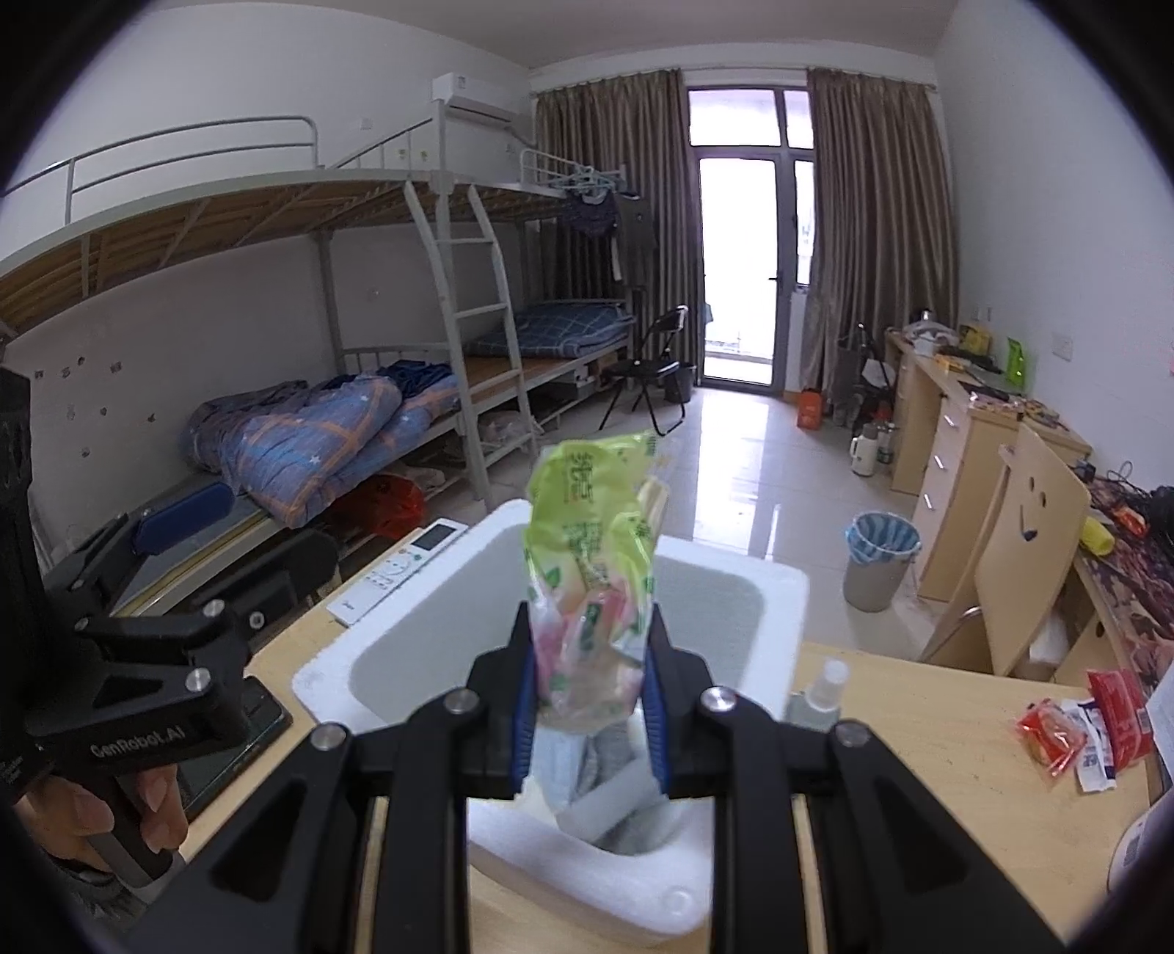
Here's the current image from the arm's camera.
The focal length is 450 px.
A list of the two items meant to run from left to right was accidentally written right to left. Which item heads that mistaken list, the small spray bottle at <813, 707> or the dark phone?
the small spray bottle
If air were blown at the dark phone from the outside inward toward the photo's middle, which way would the dark phone be pushed, right or left?
right
Would cropping away the left half of this picture keep the small spray bottle at <813, 707> in view?
yes
